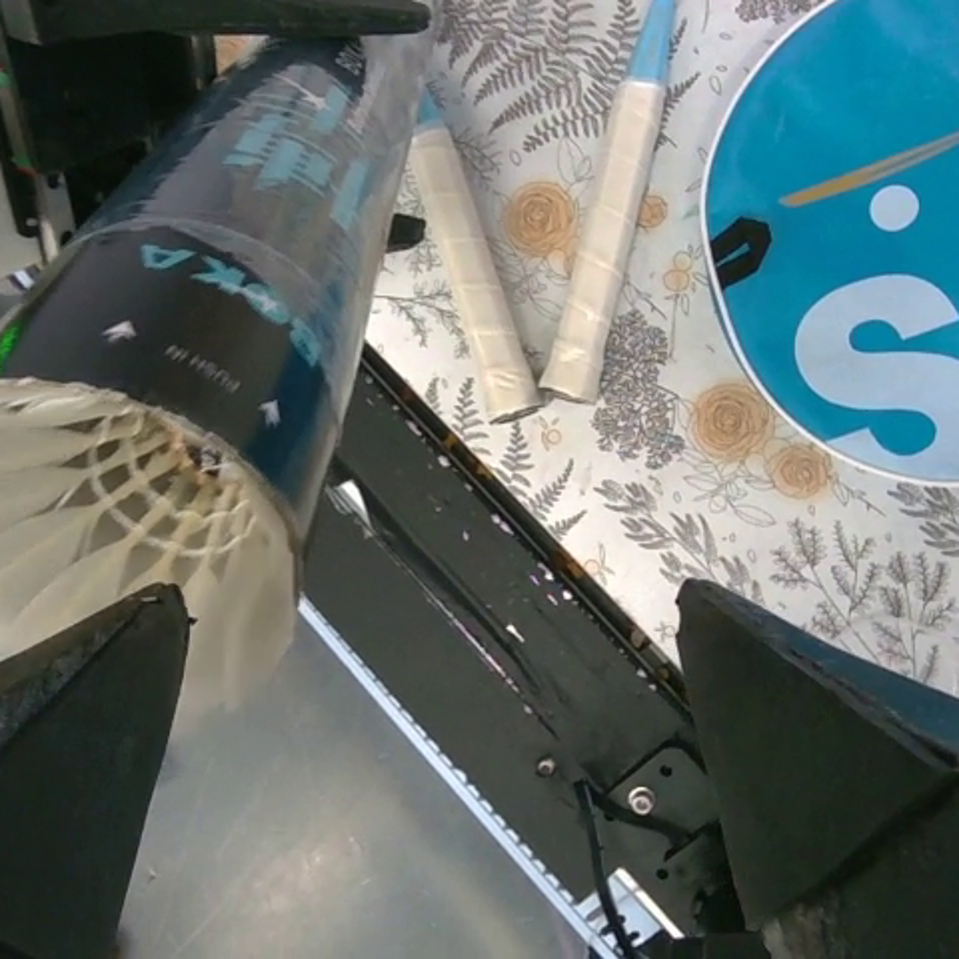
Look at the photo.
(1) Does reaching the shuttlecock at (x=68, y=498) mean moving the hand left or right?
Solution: Left!
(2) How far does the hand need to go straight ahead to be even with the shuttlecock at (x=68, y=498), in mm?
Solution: 15 mm more.
